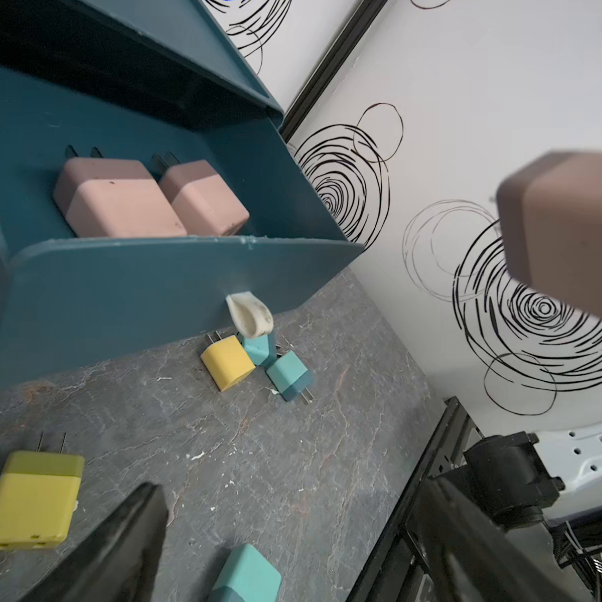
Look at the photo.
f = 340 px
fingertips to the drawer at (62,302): 8.0 centimetres
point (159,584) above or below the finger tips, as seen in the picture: below
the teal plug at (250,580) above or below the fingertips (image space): below
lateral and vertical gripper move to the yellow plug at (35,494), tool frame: left by 14.9 centimetres, down by 9.2 centimetres
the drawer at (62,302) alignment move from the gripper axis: left by 6.1 centimetres, up by 4.8 centimetres
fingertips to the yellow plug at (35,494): 18.7 centimetres
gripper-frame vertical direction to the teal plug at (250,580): down
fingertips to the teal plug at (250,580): 20.3 centimetres
